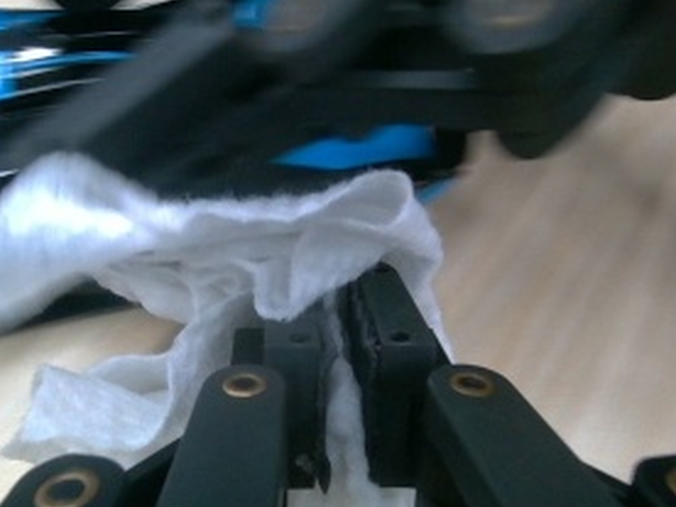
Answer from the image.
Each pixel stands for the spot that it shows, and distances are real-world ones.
line length pixel (378, 361) to pixel (593, 133): 5 in
estimated depth of pixel (378, 361): 3 in
depth of pixel (586, 236): 6 in
